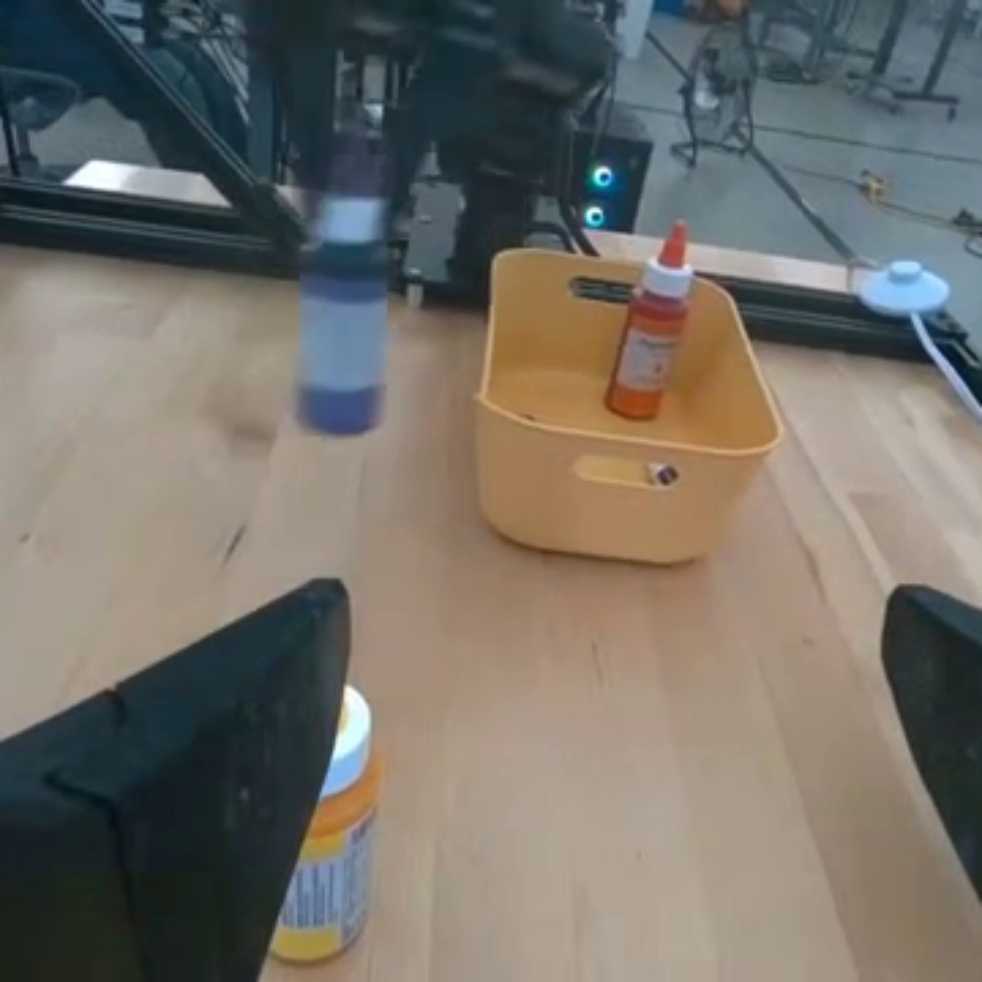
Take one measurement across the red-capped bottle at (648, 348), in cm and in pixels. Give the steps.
True size ≈ 11.3 cm
Edges: (631, 420), (680, 224)
Size in the image = √((680 - 631)² + (420 - 224)²) = 202 px
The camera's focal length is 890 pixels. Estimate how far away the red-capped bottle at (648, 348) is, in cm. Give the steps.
Depth = focal length × true size / size in the image = 890 × 11.3 / 202 = 49.8 cm
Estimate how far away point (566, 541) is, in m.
0.418
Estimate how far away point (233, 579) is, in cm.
37.7
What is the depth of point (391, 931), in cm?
26.7
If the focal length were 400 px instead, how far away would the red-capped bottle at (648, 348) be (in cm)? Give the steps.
Depth = focal length × true size / size in the image = 400 × 11.3 / 202 = 22.4 cm
